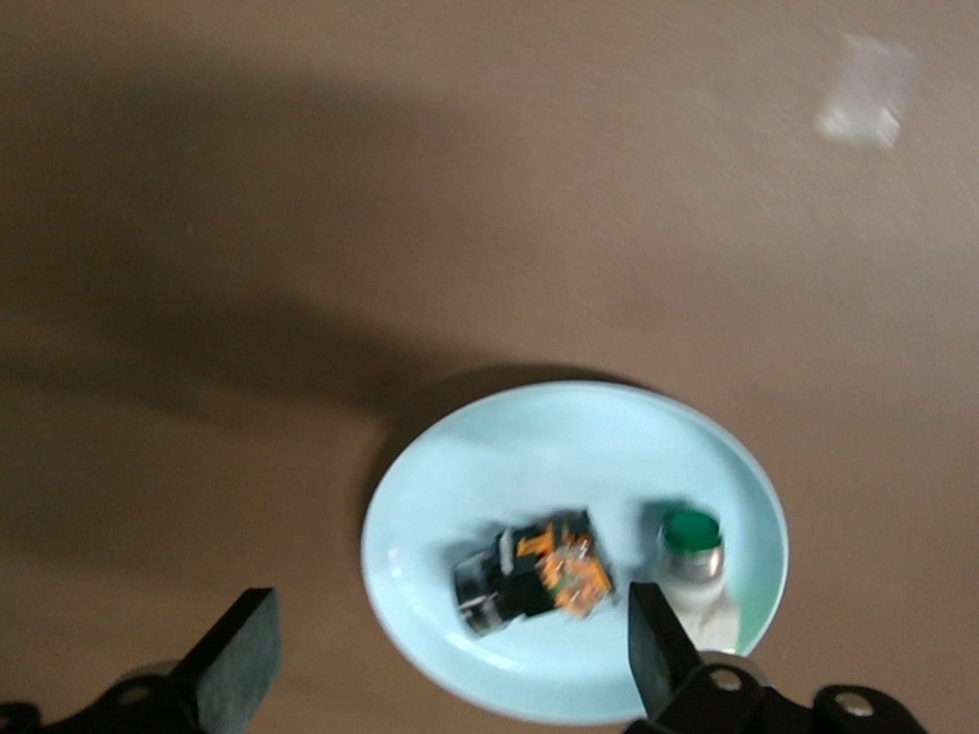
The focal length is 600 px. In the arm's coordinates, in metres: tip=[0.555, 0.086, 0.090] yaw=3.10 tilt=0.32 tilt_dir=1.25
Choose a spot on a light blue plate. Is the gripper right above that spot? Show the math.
Light blue plate: at (620, 451)
Where the gripper would land: (489, 433)
Offset right in the image ≈ 0.054 m
Offset up in the image ≈ -0.008 m
Image right, in the arm's axes = (cos(yaw), sin(yaw)) = (cos(3.10), sin(3.10)) = (-0.999, 0.042)
Image up, in the arm's axes = (-sin(yaw), cos(yaw)) = (-0.042, -0.999)
Move = offset right * image right + offset up * image up = 0.054 * (-0.999, 0.042) + (-0.008) * (-0.042, -0.999) = (-0.054, 0.010) m
Target = tip + move = (0.555, 0.086) + (-0.054, 0.010) = (0.501, 0.096) m
Length of the move = sqrt((-0.054)^2 + 0.010^2) = 0.055 m
Lined up (within 0.02 m)? 0.055 >= 0.02, so no
